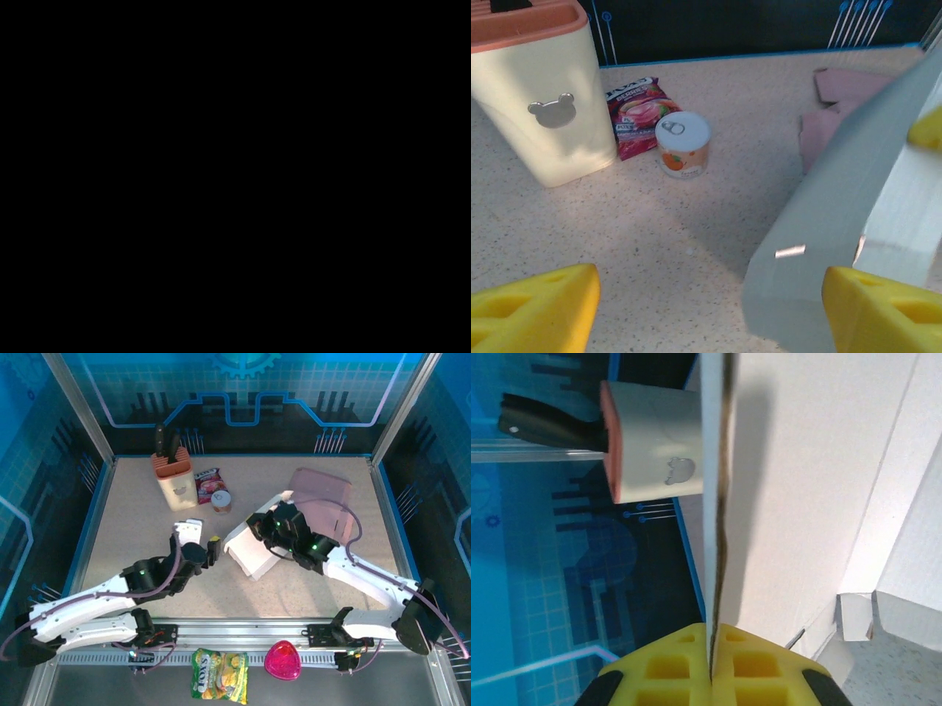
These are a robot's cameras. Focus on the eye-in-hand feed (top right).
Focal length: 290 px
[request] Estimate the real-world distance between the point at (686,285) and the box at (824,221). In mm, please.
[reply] ~207 mm
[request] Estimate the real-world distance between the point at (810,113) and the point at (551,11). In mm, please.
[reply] ~395 mm
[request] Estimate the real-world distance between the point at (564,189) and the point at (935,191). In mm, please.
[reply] ~400 mm
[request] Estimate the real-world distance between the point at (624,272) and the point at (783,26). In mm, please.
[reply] ~597 mm
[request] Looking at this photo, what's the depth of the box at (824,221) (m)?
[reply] ~0.162 m
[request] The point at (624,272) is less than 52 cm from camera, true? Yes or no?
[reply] yes
